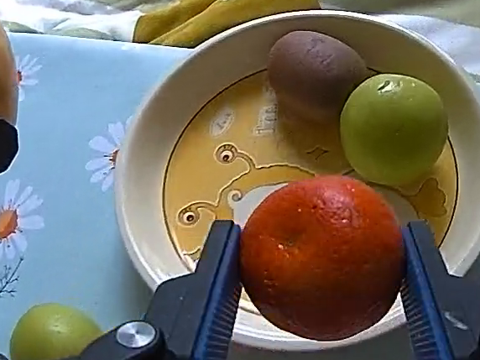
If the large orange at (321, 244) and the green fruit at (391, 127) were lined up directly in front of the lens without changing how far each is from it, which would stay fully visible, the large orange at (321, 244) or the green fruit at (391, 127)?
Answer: the large orange
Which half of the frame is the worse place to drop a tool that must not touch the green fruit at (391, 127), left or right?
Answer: right
